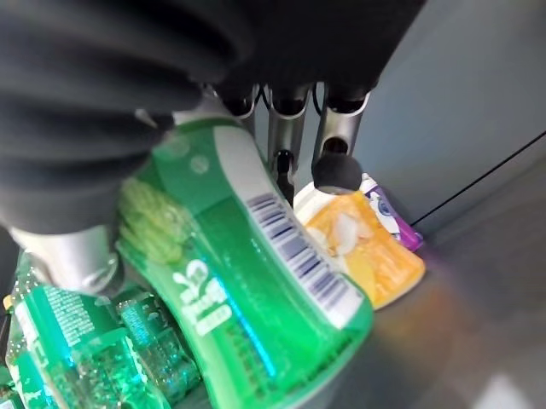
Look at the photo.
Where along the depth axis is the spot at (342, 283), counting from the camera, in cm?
7.2 centimeters
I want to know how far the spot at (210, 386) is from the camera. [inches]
2.8 inches
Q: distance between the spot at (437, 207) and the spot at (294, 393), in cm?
22.9 centimeters
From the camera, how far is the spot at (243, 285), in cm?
6.6 centimeters
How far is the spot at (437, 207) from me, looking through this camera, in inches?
9.2 inches
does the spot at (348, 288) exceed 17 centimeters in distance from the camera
no
